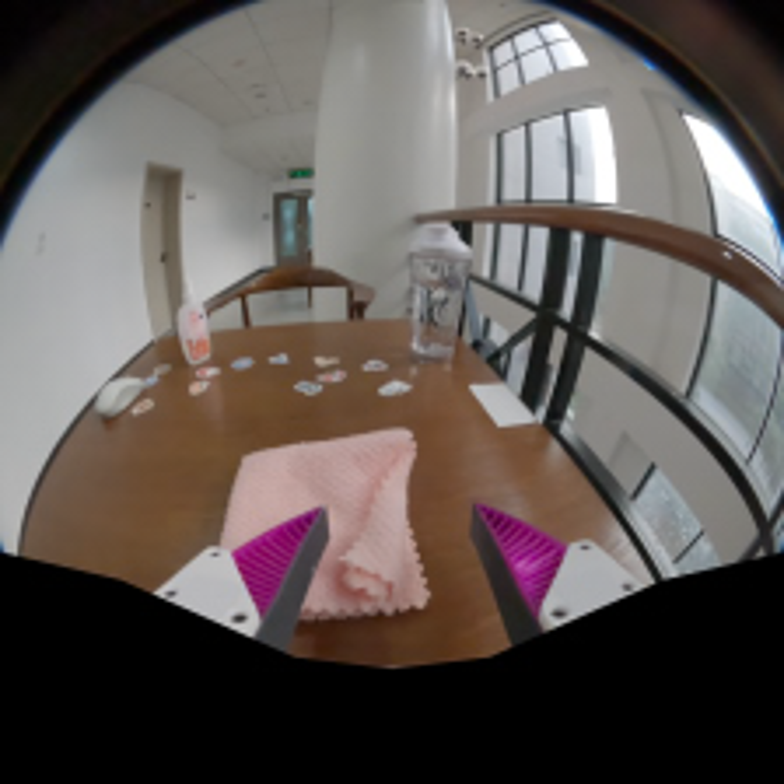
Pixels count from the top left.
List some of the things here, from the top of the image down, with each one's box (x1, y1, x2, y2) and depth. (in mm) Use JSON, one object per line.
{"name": "clear plastic bottle", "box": [410, 224, 472, 360], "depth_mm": 387}
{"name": "wooden chair", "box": [206, 266, 374, 329], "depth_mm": 1091}
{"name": "white spray bottle", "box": [178, 280, 210, 364], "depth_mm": 426}
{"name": "white paper card", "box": [469, 382, 536, 427], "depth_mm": 393}
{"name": "pink cloth", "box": [220, 427, 430, 620], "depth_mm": 145}

